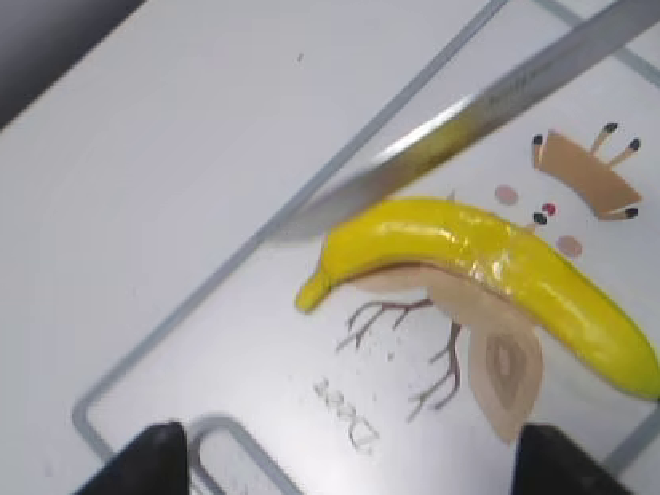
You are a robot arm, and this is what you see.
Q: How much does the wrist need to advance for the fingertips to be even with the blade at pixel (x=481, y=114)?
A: 13.3 in
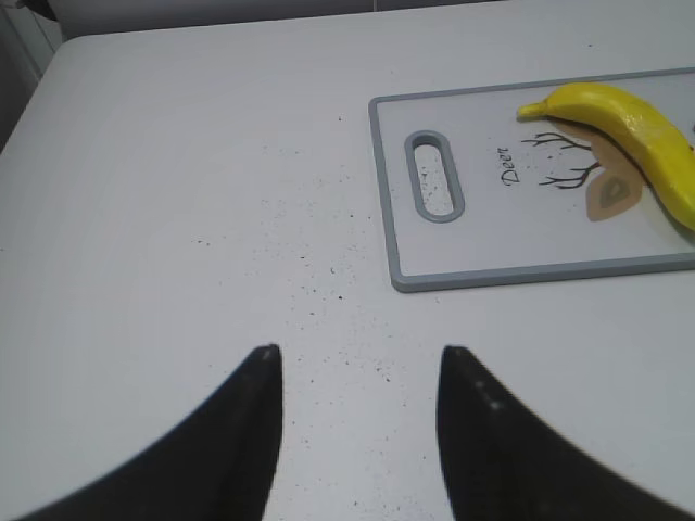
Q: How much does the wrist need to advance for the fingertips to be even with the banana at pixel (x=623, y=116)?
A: 13.9 in
